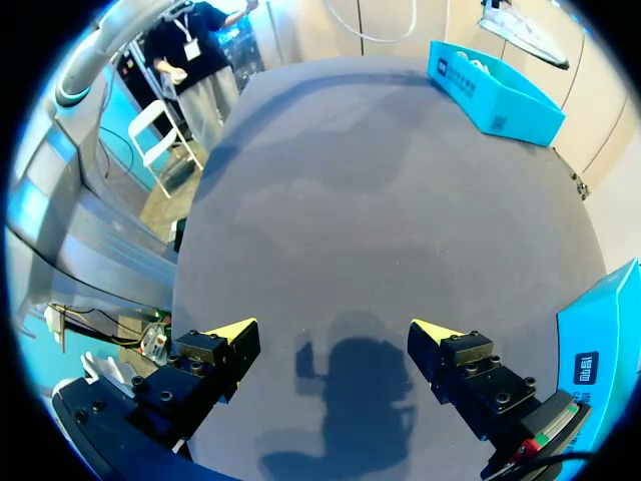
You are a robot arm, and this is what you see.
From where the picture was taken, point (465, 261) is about 25.0 cm away.
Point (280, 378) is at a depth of 22.0 cm.
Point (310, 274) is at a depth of 27.0 cm.
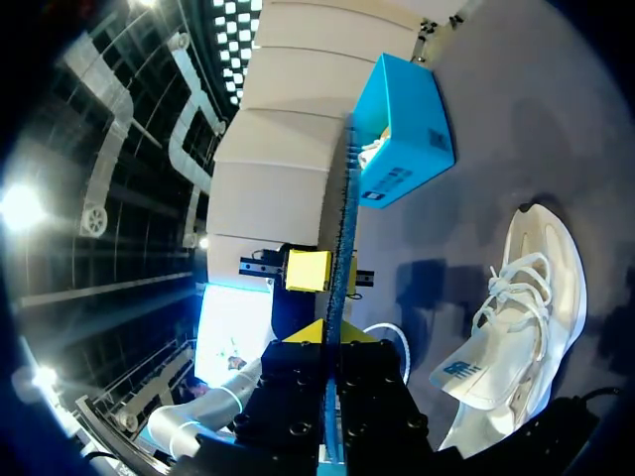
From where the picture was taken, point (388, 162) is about 36.7 cm away.
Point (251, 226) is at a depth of 176.6 cm.
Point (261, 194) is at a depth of 172.5 cm.
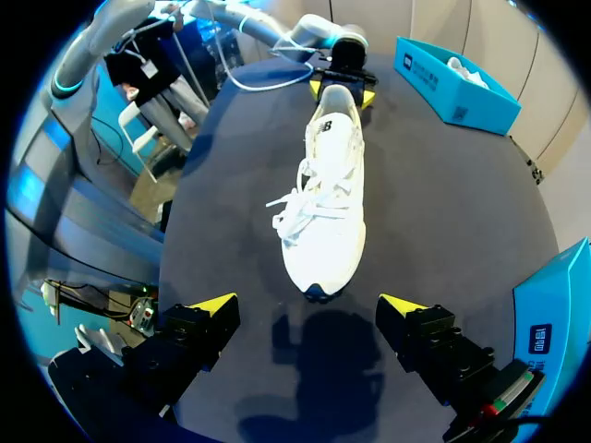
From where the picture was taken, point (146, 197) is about 144.2 cm away.
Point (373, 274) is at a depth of 24.3 cm.
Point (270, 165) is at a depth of 33.5 cm.
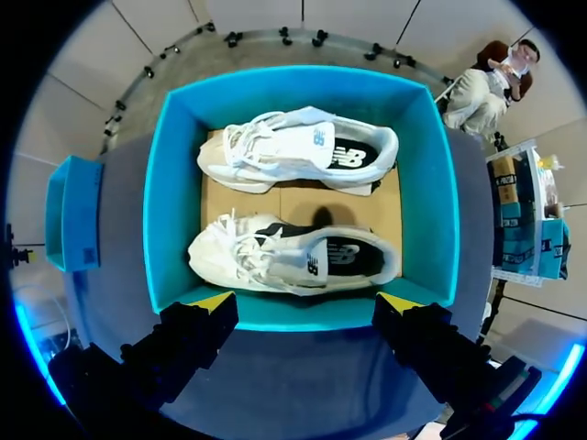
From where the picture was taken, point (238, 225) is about 24.7 cm away.
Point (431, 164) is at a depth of 21.5 cm.
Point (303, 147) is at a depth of 21.2 cm.
